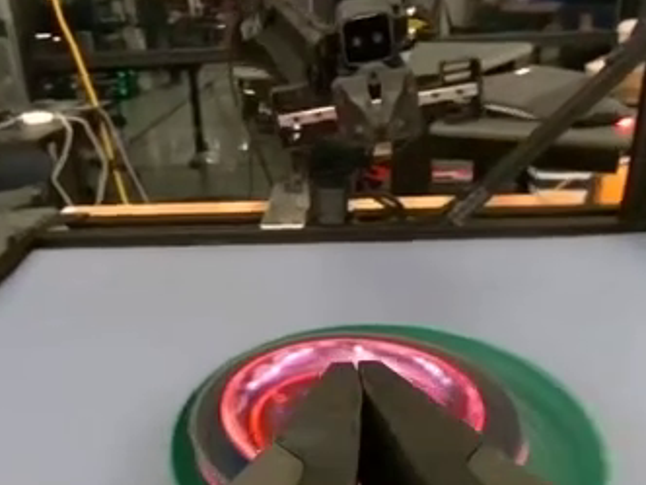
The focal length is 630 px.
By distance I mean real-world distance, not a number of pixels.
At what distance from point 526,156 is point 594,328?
0.856ft

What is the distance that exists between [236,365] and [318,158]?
353 millimetres

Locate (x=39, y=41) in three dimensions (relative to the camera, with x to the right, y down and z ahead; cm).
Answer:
(-148.4, -104.8, 327.5)

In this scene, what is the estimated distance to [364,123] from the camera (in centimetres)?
52.3

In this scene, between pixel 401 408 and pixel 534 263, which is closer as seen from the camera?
pixel 401 408

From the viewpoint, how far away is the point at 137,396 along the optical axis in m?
0.46

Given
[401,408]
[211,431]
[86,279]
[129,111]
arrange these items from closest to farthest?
[401,408]
[211,431]
[86,279]
[129,111]

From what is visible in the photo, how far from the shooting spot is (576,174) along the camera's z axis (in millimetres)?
986

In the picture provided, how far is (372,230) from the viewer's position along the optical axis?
734 millimetres

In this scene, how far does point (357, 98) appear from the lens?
520 millimetres

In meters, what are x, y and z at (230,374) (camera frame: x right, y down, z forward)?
(-0.061, 0.087, 0.407)

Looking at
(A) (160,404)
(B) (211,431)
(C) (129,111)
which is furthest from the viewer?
(C) (129,111)

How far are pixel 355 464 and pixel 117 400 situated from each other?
16.75 inches

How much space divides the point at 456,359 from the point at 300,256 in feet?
0.99

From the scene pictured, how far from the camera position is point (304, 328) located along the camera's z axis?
1.795 ft

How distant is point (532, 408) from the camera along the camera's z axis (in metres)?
0.40

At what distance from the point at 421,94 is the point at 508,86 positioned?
0.72 meters

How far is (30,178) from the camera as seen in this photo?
244.0cm

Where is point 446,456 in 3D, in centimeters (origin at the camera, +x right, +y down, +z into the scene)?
(1.4, 2.4, 7.0)

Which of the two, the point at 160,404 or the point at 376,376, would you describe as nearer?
the point at 376,376

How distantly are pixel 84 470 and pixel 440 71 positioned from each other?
41.4 cm

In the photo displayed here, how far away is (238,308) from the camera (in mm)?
585

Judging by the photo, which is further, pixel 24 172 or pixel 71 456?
pixel 24 172
